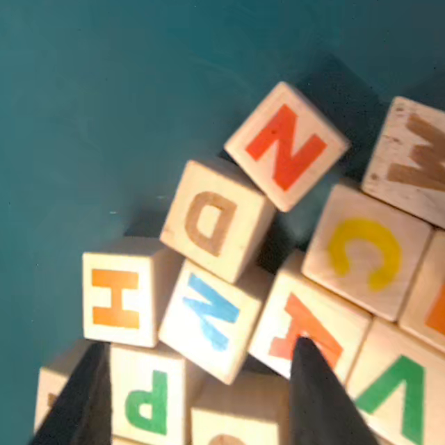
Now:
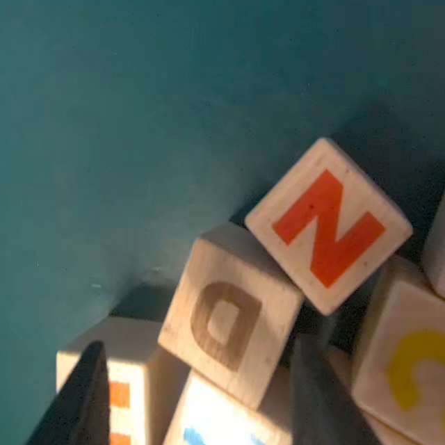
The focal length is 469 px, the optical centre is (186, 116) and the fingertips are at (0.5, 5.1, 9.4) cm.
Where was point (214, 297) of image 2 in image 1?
[202, 203]
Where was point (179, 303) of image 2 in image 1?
[176, 210]
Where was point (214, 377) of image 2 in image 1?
[202, 262]
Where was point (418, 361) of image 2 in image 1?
[349, 241]
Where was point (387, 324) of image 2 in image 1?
[328, 215]
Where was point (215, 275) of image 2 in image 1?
[203, 187]
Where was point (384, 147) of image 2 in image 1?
[337, 91]
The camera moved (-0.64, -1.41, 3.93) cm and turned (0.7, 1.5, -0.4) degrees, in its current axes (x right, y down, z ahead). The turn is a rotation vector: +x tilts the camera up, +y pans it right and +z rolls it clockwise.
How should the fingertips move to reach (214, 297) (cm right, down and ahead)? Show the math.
Match in image 1: (202, 203)
Lens distortion: small
Corrected for the turn = (202, 203) rotated by (-0.7, -1.5, 0.4) degrees = (189, 209)
Shift in y = 209 - 297 = -88 px
Pixels from centre = 209 - 116 = 93 px
Depth = (focal length * move down - pixels from centre * move ahead) / shift = (469 * (-1.41) - 93 * 3.93) / (-88) = (-661.29 - 365.49) / (-88) = -1026.78 / (-88) = 11.7 cm
Right of the camera ~ 0.7 cm
Down from the camera ~ 4.2 cm
From the fingertips = (right, down, depth) - fingertips = (0.7, 4.2, 11.7) - (0.5, 5.1, 9.4) = (0.2, -0.9, 2.3) cm
If I closed now, would that point be between the fingertips? no
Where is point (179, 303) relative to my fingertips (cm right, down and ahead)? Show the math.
Match in image 1: (176, 210)
Lens distortion: small
Corrected for the turn = (176, 210) rotated by (-0.7, -1.5, 0.4) degrees = (163, 216)
Shift in y = 216 - 303 = -87 px
Pixels from centre = 216 - 116 = 100 px
Depth = (focal length * move down - pixels from centre * move ahead) / shift = (469 * (-1.41) - 100 * 3.93) / (-87) = (-661.29 - 393) / (-87) = -1054.29 / (-87) = 12.1 cm
Right of the camera ~ -0.2 cm
Down from the camera ~ 4.5 cm
From the fingertips = (right, down, depth) - fingertips = (-0.2, 4.5, 12.1) - (0.5, 5.1, 9.4) = (-0.7, -0.6, 2.7) cm
If I closed now, would that point be between the fingertips? no
